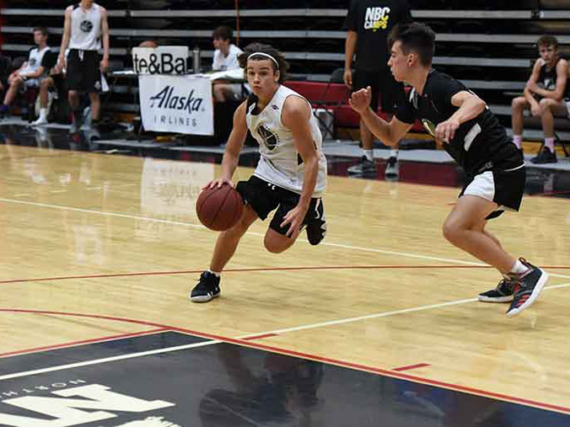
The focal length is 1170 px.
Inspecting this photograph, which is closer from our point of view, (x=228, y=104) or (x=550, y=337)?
(x=550, y=337)

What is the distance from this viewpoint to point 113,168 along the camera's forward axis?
12.9 metres

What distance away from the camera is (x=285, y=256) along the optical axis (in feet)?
25.6

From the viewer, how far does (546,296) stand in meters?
6.47

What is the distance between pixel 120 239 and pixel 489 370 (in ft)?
13.2

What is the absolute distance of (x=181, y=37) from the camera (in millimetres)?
18851

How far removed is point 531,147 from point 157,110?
4864mm

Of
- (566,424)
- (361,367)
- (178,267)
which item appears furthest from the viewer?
(178,267)

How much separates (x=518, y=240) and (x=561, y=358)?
3.30 metres

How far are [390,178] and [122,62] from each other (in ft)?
26.9

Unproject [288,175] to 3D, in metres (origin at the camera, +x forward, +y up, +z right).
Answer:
(6.36, 0.21, 0.02)

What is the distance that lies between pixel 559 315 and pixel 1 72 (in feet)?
51.6

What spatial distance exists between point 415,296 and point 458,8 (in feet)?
31.6

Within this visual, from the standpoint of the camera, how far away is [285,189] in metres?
6.33

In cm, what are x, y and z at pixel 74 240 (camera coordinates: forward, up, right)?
(832, -19, -149)

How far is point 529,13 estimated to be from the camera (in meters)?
14.6

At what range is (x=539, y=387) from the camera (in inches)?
183

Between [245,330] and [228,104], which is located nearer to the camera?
[245,330]

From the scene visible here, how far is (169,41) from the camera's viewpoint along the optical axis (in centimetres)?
1879

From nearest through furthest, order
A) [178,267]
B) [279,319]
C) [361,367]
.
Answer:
[361,367] < [279,319] < [178,267]

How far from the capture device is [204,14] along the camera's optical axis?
18.5 metres

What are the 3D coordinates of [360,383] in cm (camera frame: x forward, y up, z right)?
(467, -68, 30)
